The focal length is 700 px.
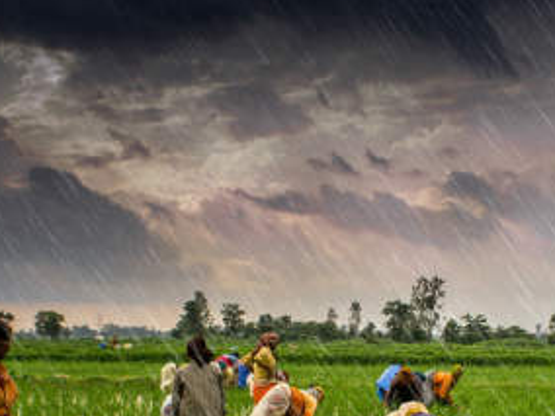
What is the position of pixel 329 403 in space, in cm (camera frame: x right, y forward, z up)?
(129, 1648, -474)

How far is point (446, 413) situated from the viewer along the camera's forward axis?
14.4 meters

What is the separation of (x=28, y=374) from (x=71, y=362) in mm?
10848

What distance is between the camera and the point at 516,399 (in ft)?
57.2

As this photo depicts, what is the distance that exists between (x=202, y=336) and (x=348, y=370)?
2590cm

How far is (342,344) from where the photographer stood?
56.1m

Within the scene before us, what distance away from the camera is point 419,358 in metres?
40.2

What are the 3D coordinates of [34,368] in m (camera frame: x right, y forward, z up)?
(-11.48, 35.84, -8.01)

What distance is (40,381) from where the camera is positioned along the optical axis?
25661 millimetres

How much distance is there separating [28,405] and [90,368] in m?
19.3

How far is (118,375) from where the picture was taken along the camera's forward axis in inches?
1144

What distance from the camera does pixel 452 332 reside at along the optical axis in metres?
70.5

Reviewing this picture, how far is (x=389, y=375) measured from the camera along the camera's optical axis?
13504mm

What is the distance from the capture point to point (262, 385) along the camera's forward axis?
9.45 metres

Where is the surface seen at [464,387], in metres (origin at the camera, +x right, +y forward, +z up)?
(6.04, 21.49, -5.83)
